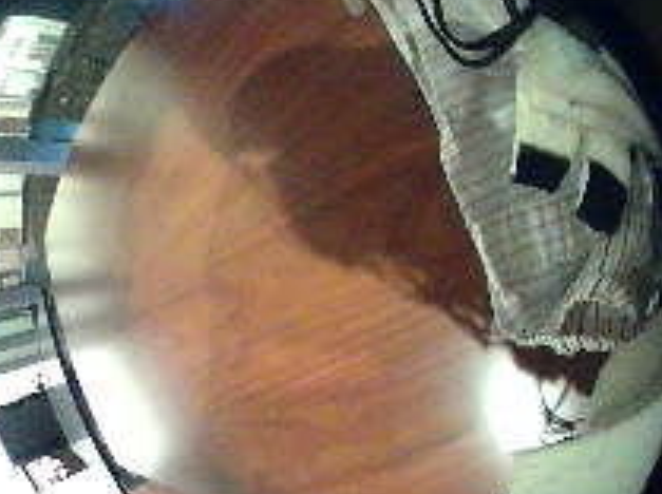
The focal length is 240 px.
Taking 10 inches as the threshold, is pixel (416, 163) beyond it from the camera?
no
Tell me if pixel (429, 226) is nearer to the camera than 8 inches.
yes
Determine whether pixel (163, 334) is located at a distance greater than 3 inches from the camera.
yes
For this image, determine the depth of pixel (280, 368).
5.1 inches
